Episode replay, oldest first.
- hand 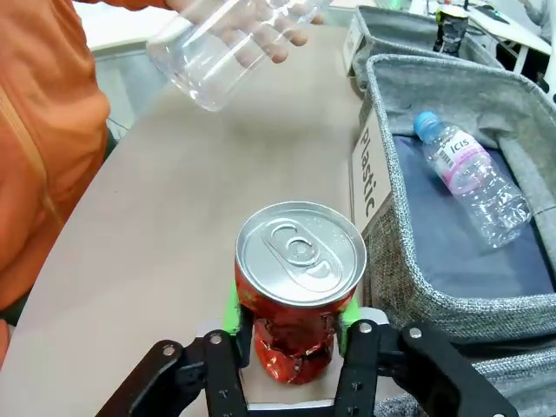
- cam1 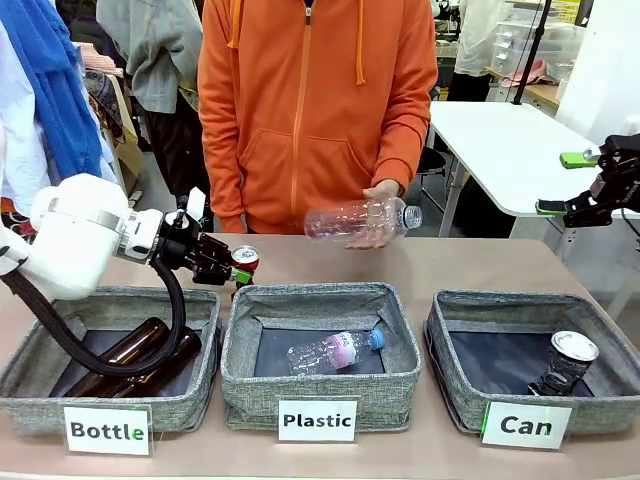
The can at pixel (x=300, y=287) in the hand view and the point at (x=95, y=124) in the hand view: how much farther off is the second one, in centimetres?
23.3
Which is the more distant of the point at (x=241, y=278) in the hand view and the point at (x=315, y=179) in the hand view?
point at (x=315, y=179) in the hand view
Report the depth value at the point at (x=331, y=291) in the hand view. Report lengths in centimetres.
10.8
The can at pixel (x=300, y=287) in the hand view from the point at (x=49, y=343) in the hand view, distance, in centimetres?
23.7
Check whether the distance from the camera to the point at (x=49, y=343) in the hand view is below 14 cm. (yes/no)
no
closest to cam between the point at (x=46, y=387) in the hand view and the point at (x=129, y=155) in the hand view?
point at (x=46, y=387) in the hand view
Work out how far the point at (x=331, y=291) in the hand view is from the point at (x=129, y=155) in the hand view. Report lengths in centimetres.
33.2
